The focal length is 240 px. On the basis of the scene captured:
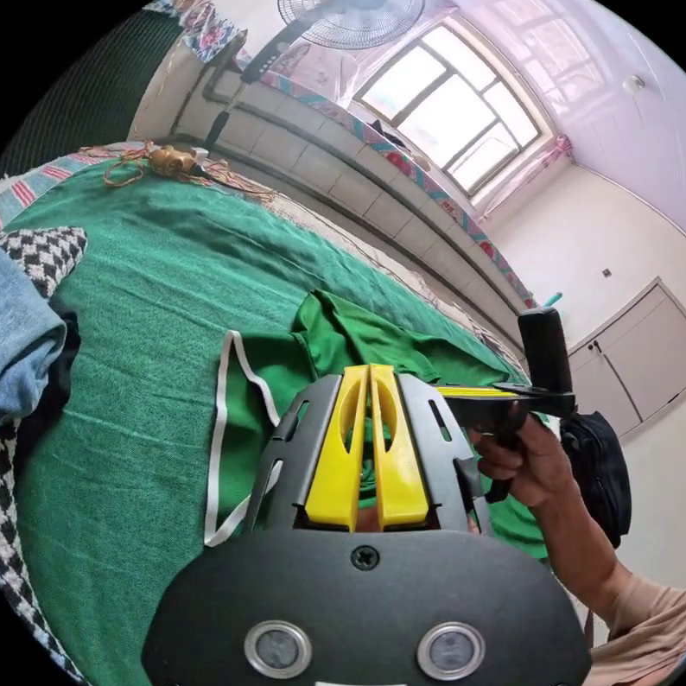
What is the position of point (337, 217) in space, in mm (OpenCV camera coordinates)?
(-44, -696, 1268)

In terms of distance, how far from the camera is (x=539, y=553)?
0.871 feet

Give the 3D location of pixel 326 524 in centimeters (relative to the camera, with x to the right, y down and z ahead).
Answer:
(-0.6, 5.1, 5.7)

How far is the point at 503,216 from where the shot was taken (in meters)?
2.889

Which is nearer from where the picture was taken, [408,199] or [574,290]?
[408,199]

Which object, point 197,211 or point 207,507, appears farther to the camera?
point 197,211

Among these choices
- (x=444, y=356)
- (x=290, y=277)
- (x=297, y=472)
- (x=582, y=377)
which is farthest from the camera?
(x=582, y=377)

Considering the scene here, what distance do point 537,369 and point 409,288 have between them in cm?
58.4

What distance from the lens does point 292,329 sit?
32.0 cm

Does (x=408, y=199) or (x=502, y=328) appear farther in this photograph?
(x=502, y=328)

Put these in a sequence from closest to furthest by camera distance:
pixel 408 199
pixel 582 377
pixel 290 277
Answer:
pixel 290 277, pixel 408 199, pixel 582 377

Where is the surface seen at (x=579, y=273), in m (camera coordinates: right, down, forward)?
(2.658, -0.914, 1.903)

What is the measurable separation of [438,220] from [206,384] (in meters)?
1.472

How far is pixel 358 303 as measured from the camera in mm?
475

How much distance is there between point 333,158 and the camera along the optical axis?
1.045m

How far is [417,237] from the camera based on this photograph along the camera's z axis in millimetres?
1361

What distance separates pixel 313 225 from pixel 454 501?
680 millimetres

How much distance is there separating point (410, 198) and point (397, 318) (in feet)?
3.376

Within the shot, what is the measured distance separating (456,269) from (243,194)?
4.712 feet

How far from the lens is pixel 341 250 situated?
0.562 m

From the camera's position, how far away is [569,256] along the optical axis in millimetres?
2032

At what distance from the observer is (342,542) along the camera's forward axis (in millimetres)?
45

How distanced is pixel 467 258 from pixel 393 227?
1.844 ft
